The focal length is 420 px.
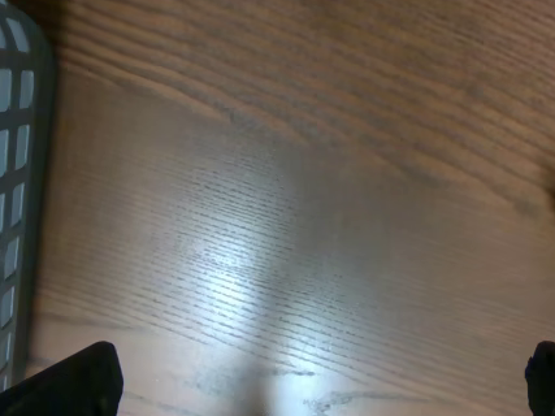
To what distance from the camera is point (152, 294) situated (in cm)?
33.5

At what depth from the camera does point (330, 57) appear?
0.282 m

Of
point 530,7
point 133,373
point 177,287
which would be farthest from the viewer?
point 133,373

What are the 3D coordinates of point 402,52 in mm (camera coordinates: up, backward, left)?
(104, -278, -84)

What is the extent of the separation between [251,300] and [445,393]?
191mm

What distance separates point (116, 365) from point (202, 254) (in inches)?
8.77

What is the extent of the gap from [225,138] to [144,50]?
7.5 centimetres

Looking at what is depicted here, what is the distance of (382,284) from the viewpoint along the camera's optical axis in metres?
0.326

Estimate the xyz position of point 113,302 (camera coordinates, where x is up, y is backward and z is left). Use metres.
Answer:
(-0.073, -0.339, 0.126)

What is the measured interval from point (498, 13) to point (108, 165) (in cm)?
28.5

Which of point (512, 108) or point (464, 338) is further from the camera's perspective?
point (464, 338)

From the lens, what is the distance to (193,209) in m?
0.315

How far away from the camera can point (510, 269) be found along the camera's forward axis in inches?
12.55

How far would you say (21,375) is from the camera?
1.147 feet

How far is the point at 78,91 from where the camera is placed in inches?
11.62

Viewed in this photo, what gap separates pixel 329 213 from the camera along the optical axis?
312 millimetres

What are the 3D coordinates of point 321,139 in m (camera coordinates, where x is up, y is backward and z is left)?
(0.048, -0.297, -0.032)

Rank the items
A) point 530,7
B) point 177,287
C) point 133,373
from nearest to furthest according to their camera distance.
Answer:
point 530,7 → point 177,287 → point 133,373

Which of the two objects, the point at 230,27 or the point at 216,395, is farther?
the point at 216,395

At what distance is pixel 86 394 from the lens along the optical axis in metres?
0.088

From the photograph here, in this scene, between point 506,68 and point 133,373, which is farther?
point 133,373

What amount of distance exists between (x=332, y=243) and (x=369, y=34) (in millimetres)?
149

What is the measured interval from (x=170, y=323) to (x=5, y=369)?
0.379ft
